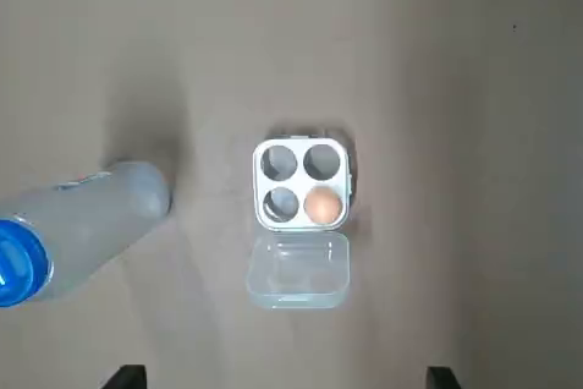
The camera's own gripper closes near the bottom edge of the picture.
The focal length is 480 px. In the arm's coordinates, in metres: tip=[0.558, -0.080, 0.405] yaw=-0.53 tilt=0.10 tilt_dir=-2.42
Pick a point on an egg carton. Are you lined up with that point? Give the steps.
Egg carton: at (300, 182)
Spot straight below the gripper: (323, 192)
Error right in the image ~ -0.026 m
Error up in the image ~ 0.009 m
Image right, in the arm's axes = (cos(yaw), sin(yaw)) = (cos(-0.53), sin(-0.53)) = (0.863, -0.506)
Image up, in the arm's axes = (-sin(yaw), cos(yaw)) = (0.506, 0.863)
Move = error right * image right + error up * image up = -0.026 * (0.863, -0.506) + 0.009 * (0.506, 0.863) = (-0.018, 0.021) m
Goal = tip + move = (0.558, -0.080) + (-0.018, 0.021) = (0.540, -0.059) m
Distance to move = sqrt((-0.018)**2 + 0.021**2) = 0.028 m
Lined up (within 0.02 m)? 0.028 >= 0.02, so no
